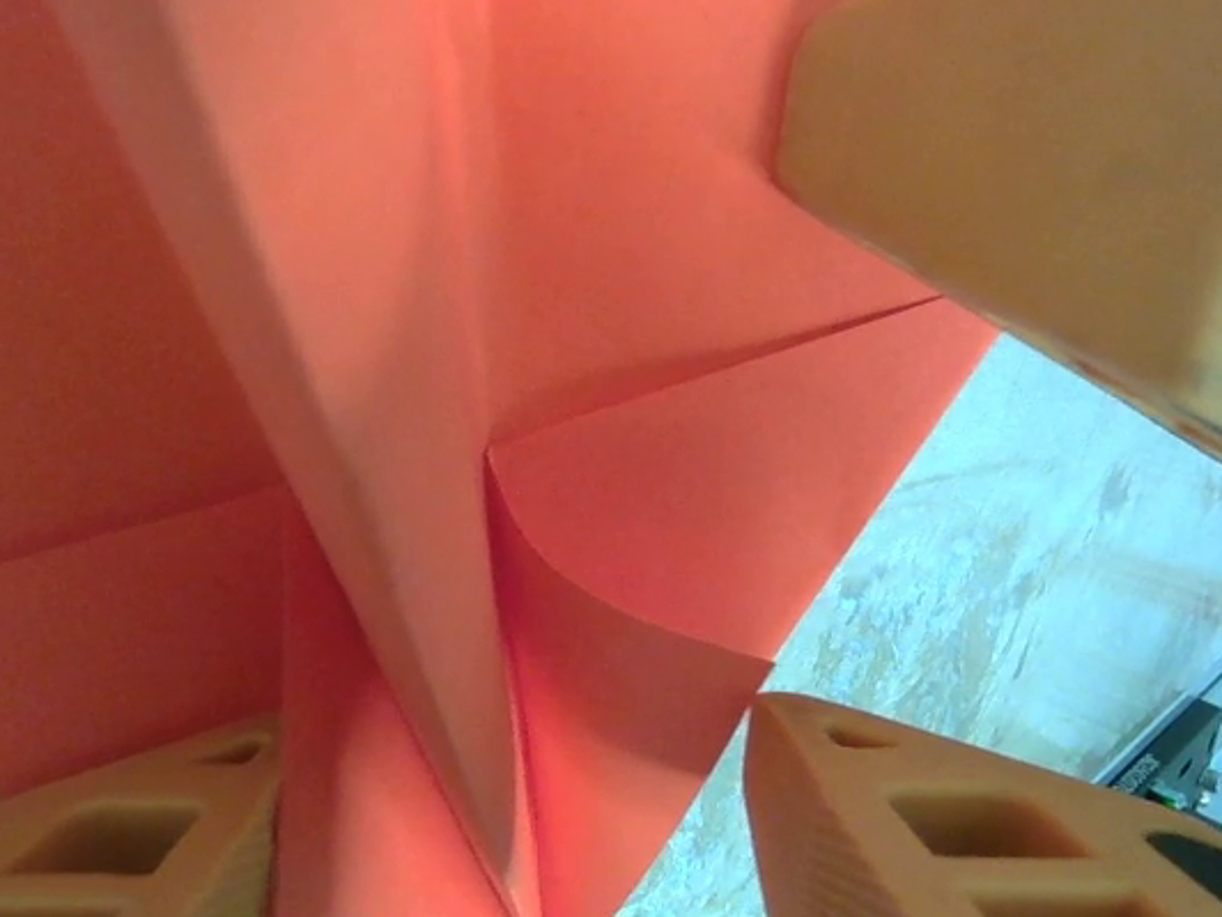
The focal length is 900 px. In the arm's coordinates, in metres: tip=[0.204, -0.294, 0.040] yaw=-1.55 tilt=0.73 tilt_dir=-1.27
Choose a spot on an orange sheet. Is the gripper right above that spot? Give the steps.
Orange sheet: pixel (586, 403)
Going straight down, the gripper lands at: (535, 737)
Gap right in the image ≈ 0.008 m
Gap up in the image ≈ 0.035 m
Image right, in the arm's axes = (cos(yaw), sin(yaw)) = (cos(-1.55), sin(-1.55)) = (0.021, -1.000)
Image up, in the arm's axes = (-sin(yaw), cos(yaw)) = (1.000, 0.021)
Move = gap right × image right + gap up × image up = 0.008 × (0.021, -1.000) + 0.035 × (1.000, 0.021) = (0.035, -0.007) m
Goal = tip + move = (0.204, -0.294) + (0.035, -0.007) = (0.239, -0.301) m
Distance to move = √(0.035² + (-0.007)²) = 0.036 m
Lined up (within 0.02 m)? 0.036 ≥ 0.02, so no
